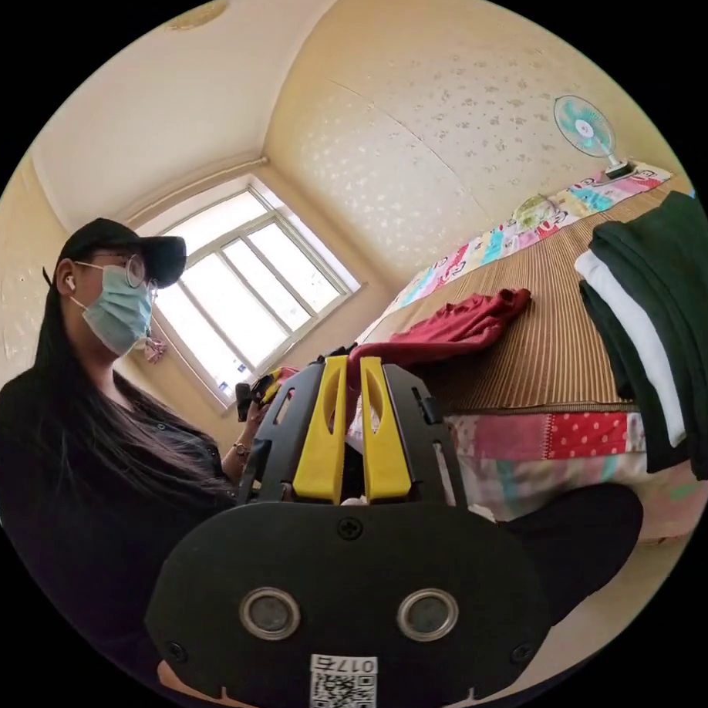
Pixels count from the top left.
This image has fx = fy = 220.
What's the camera depth reading for point column 373, row 301?
Options: 4.5 m | 2.2 m | 1.1 m
Answer: 2.2 m
Work out how far point column 345, row 300 is from the camera's viewpoint.
Options: 4.4 m | 2.1 m | 9.2 m
Answer: 2.1 m
Report the depth value at point column 285, row 263.
Options: 0.5 m | 2.1 m | 1.1 m
Answer: 2.1 m
What is the depth value of point column 186, row 290?
Options: 3.4 m | 1.6 m
Answer: 1.6 m
